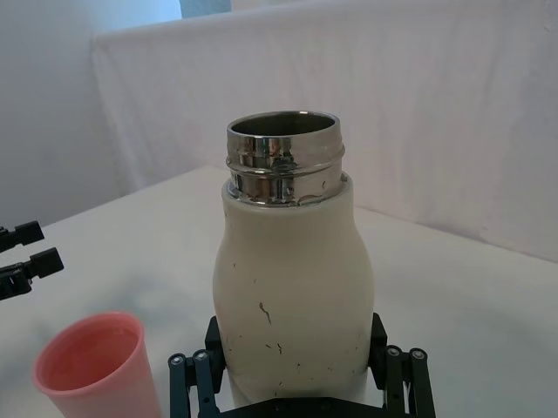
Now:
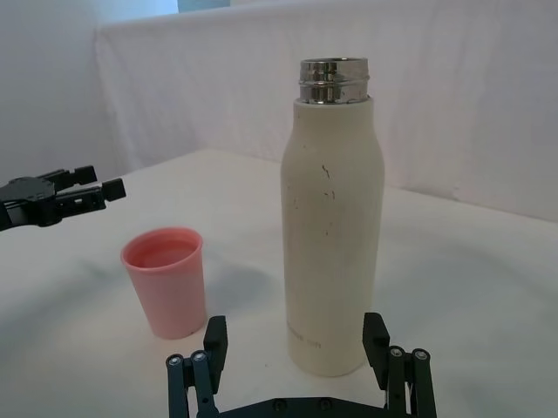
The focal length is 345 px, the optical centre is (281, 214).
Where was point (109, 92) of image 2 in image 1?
[108, 104]
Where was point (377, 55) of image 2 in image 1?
[388, 70]
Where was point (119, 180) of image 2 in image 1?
[54, 250]
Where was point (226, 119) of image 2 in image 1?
[223, 137]
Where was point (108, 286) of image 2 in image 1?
hidden
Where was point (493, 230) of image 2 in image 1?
[531, 290]
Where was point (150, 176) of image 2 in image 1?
[140, 201]
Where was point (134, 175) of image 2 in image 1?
[124, 200]
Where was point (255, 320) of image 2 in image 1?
out of view
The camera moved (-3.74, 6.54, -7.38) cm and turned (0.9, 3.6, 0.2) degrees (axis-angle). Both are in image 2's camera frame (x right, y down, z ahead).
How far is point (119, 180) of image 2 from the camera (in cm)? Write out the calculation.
Match in image 1: (54, 250)
Lens distortion: small
Corrected for the turn = (54, 250) rotated by (-0.9, -3.6, -0.2) degrees = (21, 258)
Disparity in x = 21 − 119 = -98 px
Pixels from centre = 21 − 281 = -260 px
Depth = (focal length × move right − pixels from centre × move ahead) ÷ disparity = (345 × (-3.74) − (-260) × (-7.38)) ÷ (-98) = (-1290.3 − 1918.8) ÷ (-98) = -3209.1 ÷ (-98) = 32.7 cm
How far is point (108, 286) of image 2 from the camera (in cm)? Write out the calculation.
Match in image 1: hidden, so can't triangulate
Depth by eye ≈ 37.9 cm
